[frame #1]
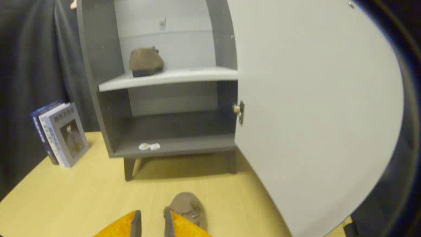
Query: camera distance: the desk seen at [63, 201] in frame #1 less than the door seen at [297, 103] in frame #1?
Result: No.
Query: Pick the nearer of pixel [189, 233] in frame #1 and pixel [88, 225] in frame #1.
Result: Pixel [189, 233] in frame #1.
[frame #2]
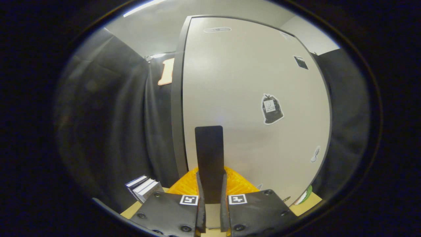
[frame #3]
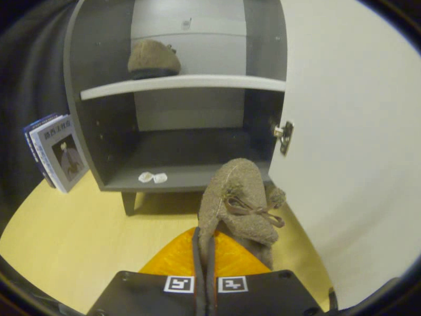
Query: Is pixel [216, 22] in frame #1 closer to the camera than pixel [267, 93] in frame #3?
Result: No.
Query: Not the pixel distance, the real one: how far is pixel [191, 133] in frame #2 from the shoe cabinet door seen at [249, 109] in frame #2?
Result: 8.7 cm.
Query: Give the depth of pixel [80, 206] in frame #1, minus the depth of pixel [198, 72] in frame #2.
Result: 19.6 cm.
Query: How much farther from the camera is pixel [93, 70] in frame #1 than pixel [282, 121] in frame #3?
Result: 6.0 cm.
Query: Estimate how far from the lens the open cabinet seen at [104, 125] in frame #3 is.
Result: 29.5 cm.
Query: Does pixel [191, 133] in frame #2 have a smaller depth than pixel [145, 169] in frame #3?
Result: Yes.
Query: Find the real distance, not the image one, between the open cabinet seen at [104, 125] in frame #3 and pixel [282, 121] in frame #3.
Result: 33.1 cm.
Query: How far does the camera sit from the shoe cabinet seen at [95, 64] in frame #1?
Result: 33.2 cm.
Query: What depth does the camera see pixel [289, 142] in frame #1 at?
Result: 25.7 cm.
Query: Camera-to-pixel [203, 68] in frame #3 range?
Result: 44.1 cm.
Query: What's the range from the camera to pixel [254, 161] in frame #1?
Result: 37.0 cm.
